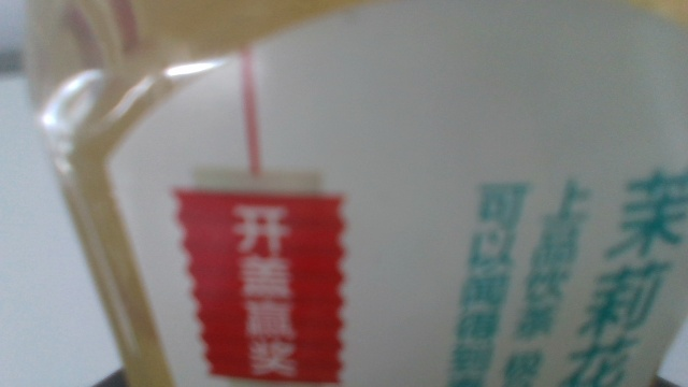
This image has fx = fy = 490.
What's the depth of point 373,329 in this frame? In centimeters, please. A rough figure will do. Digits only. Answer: 23
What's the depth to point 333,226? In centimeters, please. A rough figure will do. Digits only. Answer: 24
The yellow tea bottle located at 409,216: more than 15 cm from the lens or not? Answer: yes
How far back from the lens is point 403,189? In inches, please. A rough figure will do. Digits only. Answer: 10
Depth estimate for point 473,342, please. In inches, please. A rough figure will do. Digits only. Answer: 8
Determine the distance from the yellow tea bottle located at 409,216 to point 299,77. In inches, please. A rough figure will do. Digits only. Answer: 4
